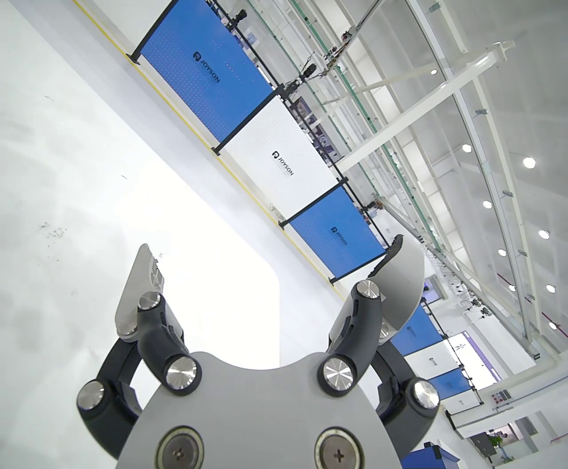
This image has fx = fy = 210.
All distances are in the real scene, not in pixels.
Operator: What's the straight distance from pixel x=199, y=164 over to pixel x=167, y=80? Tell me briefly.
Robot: roughly 42.5 inches
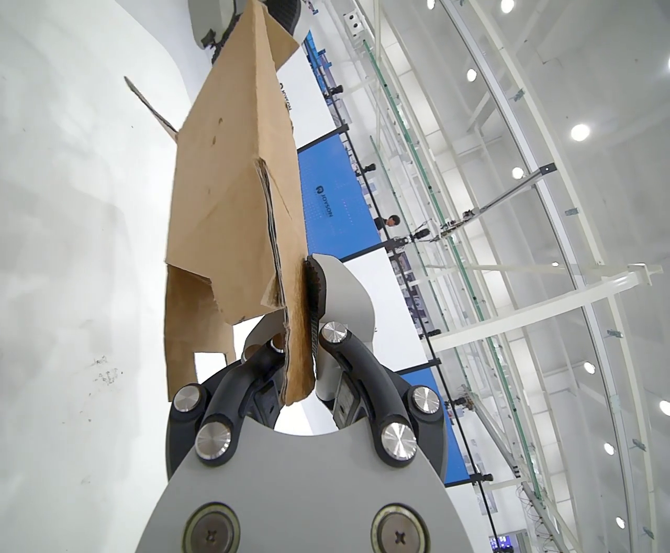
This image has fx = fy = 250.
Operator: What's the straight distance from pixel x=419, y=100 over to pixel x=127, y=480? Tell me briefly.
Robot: roughly 225.7 inches
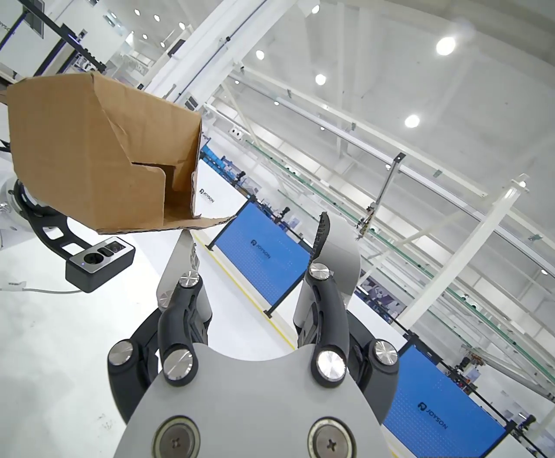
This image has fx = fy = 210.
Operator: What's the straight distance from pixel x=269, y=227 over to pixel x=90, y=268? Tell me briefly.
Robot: roughly 108.8 inches
